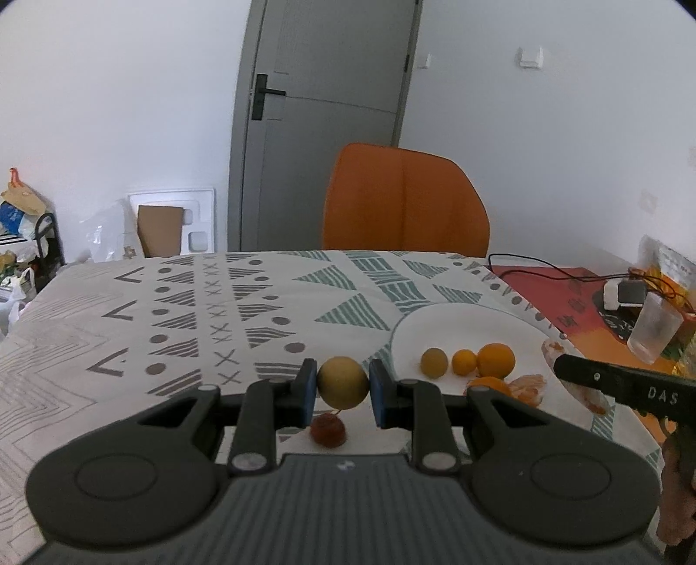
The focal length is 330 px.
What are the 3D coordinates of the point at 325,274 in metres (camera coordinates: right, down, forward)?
(-0.028, -0.023, 0.432)

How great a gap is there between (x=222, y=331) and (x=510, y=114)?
1.19m

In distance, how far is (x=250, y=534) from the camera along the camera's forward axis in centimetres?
3.9

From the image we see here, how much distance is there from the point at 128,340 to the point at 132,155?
145.3cm

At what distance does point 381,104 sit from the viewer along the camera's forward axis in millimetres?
1524

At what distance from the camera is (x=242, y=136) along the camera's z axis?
4.527 feet

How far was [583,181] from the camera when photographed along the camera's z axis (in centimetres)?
73.0

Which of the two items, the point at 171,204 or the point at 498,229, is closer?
the point at 498,229

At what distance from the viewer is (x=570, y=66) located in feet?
2.14

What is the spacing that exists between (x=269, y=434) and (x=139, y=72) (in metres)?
1.72

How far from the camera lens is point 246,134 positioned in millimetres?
1382

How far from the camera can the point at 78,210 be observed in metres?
1.21

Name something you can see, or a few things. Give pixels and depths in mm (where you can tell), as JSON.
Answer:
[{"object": "patterned tablecloth", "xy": [173, 313], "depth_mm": 309}, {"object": "orange chair", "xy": [405, 205], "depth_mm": 806}, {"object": "small red fruit", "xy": [327, 430], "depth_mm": 209}, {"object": "white plate", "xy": [461, 321], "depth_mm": 332}, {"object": "clear plastic cup", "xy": [654, 332]}, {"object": "small brown fruit", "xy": [434, 362], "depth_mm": 277}]

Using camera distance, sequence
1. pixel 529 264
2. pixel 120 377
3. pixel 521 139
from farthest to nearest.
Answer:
pixel 521 139 > pixel 529 264 > pixel 120 377

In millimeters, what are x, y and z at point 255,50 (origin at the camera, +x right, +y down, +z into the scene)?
(-427, -1132, 1171)

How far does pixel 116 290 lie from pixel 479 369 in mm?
418

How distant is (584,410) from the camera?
0.722 feet
